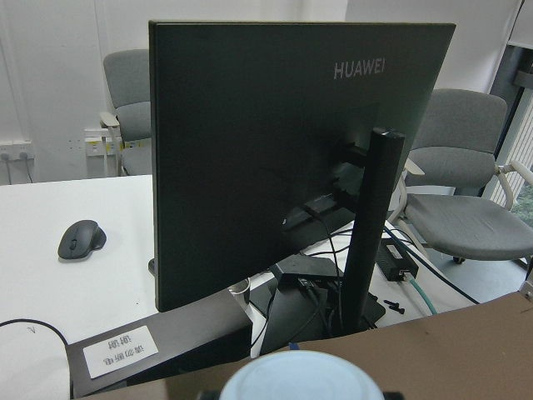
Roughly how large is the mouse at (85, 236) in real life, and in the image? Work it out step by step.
Actual size ≈ 8.8 cm
Opposite edges: (58, 252), (100, 228)
Size in the image = √((100 − 58)² + (252 − 228)²) = 48 px
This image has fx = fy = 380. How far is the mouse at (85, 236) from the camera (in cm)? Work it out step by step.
Distance from the camera = focal length × actual size / size in the image = 380 × 8.8 / 48 = 69.7 cm
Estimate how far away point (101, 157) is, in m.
2.198
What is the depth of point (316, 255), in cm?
77.0
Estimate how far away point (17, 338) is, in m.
0.561
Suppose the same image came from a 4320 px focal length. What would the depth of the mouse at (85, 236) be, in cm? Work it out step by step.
Distance from the camera = focal length × actual size / size in the image = 4320 × 8.8 / 48 = 792.0 cm
